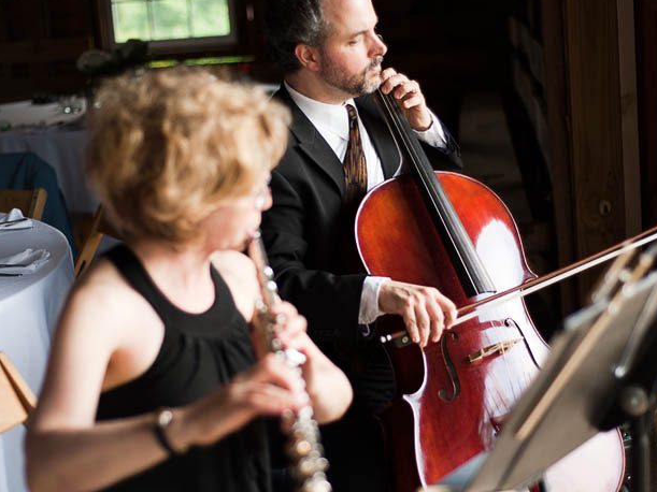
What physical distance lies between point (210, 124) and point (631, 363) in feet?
2.05

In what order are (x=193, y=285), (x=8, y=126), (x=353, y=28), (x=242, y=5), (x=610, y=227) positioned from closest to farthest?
(x=193, y=285)
(x=353, y=28)
(x=610, y=227)
(x=8, y=126)
(x=242, y=5)

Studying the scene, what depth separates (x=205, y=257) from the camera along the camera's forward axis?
1.29m

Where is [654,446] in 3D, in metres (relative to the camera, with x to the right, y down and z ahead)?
(0.96, 0.59, 2.77)

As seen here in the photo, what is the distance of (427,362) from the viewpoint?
5.84 ft

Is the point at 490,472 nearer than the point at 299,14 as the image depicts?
Yes

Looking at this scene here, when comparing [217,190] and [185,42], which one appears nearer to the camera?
[217,190]

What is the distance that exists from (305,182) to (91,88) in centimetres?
281

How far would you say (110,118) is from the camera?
3.73 ft

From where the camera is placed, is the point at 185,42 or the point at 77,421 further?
the point at 185,42

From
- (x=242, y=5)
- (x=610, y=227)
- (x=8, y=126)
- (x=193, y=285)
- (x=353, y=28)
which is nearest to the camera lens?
(x=193, y=285)

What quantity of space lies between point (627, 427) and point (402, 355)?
0.67 m

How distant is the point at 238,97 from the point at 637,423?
69 centimetres

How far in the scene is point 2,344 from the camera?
209 centimetres

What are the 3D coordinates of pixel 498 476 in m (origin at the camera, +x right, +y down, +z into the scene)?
(0.20, 0.27, 1.11)

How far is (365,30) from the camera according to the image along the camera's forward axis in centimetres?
209

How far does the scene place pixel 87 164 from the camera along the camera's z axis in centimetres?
117

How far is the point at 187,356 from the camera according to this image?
1.27m

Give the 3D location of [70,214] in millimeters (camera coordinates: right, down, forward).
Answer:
(-1187, -146, 4297)

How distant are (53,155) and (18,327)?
91.3 inches

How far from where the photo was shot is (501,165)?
6.15 meters

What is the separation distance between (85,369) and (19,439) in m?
1.21

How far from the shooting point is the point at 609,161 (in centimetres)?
304
